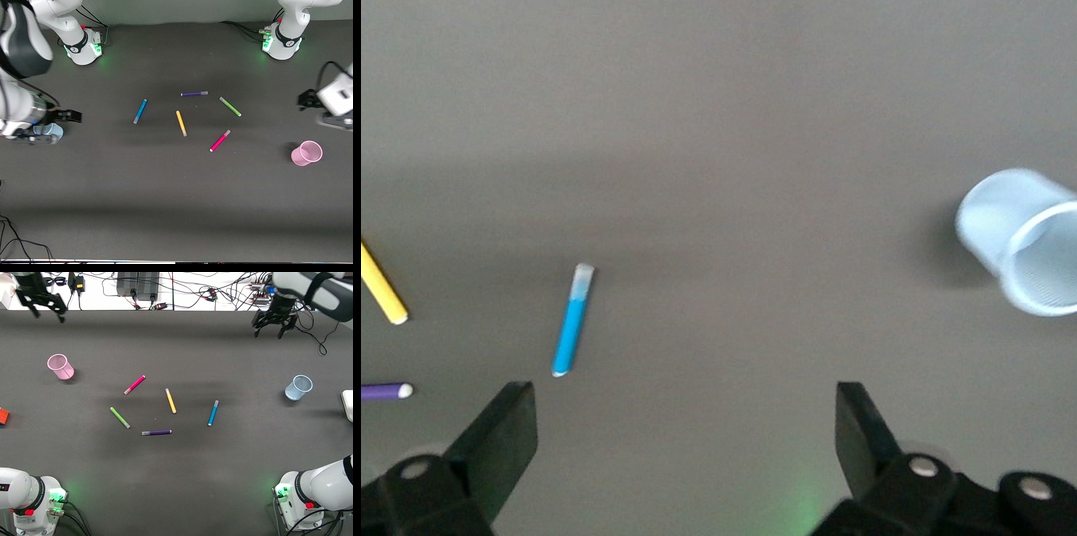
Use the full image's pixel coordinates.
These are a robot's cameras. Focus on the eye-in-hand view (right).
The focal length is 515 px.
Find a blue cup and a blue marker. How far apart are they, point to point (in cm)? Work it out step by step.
Blue cup: pixel (1046, 245), depth ~ 43.9 cm
Blue marker: pixel (572, 321), depth ~ 50.5 cm
Difference in the image plane ~ 43.3 cm
Depth difference = 50.5 - 43.9 = 6.6 cm
Total distance = sqrt(difference in the image plane**2 + depth difference**2) = sqrt(43.3**2 + 6.6**2) = 43.8 cm
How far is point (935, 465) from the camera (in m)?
0.10
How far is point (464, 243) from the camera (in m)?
0.49
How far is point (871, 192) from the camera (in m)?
0.45
